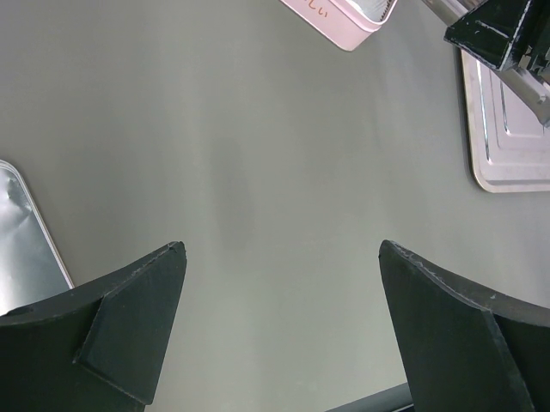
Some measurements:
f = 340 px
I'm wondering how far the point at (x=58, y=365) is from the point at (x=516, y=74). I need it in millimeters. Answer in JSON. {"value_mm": 358}
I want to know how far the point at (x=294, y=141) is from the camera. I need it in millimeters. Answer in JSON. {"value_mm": 363}
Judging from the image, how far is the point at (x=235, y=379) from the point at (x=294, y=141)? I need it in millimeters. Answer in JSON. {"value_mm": 249}
